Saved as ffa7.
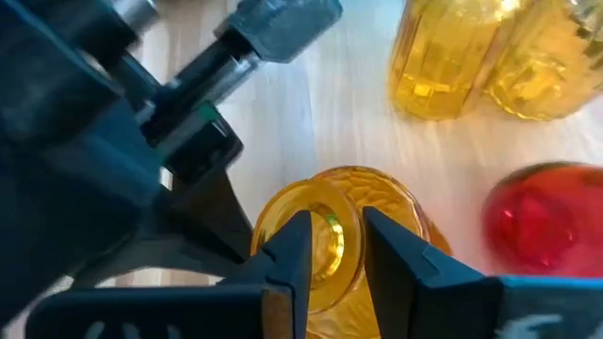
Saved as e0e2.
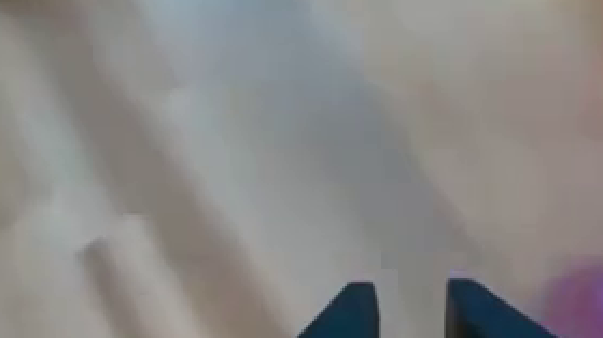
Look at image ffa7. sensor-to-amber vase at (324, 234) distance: 10.3 cm
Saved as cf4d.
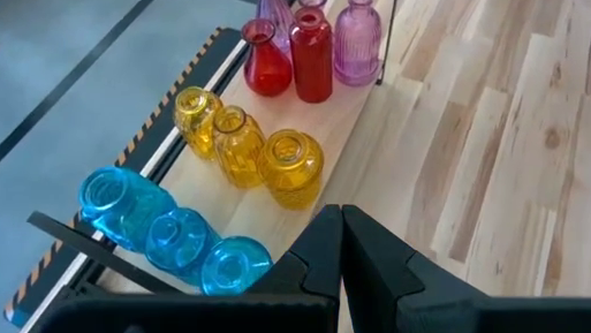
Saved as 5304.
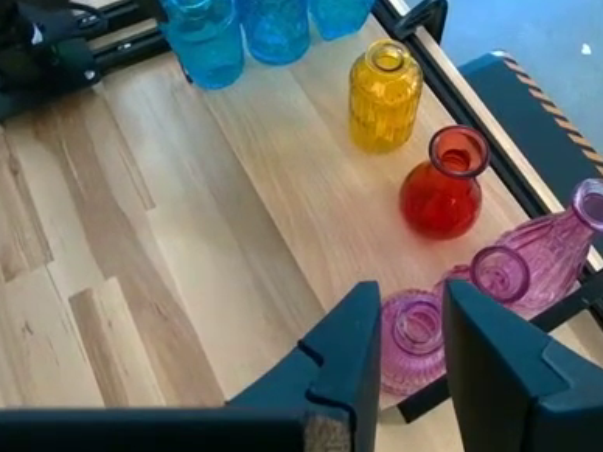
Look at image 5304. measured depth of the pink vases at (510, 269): 30.2 cm
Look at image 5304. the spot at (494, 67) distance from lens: 154.5 cm
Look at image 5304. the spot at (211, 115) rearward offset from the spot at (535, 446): 48.2 cm
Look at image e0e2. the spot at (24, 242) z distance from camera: 41.3 cm
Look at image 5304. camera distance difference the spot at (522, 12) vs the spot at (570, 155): 25.3 cm
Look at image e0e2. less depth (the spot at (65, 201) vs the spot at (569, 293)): The spot at (569, 293)
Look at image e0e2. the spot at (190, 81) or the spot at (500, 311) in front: The spot at (500, 311)
